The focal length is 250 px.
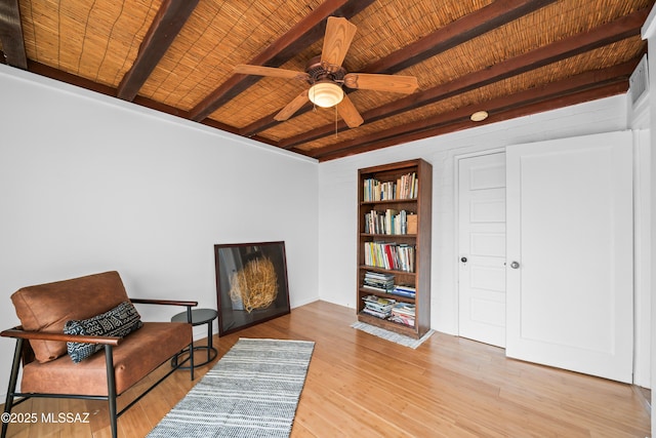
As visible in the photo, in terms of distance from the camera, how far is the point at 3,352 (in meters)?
1.84

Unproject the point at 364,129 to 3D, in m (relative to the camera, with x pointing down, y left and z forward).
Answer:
(-1.15, -0.47, 3.28)

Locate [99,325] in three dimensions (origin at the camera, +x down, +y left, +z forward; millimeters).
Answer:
(704, 1507, 1680)

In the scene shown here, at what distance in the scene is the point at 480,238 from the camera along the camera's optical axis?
2.79m

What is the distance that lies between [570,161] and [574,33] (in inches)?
42.0

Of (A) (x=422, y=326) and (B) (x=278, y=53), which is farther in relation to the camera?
(A) (x=422, y=326)

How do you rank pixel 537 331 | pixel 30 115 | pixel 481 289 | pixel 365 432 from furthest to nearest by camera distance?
pixel 481 289, pixel 537 331, pixel 30 115, pixel 365 432

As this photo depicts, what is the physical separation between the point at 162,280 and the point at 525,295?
3571 mm

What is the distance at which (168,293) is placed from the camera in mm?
2658

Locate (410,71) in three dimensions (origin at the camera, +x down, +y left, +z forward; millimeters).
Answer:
(-1185, -662, 2041)

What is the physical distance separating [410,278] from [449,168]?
56.1 inches

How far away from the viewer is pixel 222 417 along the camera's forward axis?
66.4 inches

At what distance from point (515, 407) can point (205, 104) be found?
356cm

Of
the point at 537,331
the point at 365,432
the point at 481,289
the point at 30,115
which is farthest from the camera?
the point at 481,289

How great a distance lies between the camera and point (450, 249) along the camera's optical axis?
298cm

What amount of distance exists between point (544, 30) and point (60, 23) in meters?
2.99

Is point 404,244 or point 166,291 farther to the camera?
point 404,244

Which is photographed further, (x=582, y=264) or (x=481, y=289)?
(x=481, y=289)

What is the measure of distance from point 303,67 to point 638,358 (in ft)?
11.3

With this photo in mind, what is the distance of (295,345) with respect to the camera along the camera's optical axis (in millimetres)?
2691

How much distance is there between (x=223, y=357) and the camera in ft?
8.04

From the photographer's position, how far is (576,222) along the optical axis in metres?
2.19

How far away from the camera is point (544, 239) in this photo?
2314mm
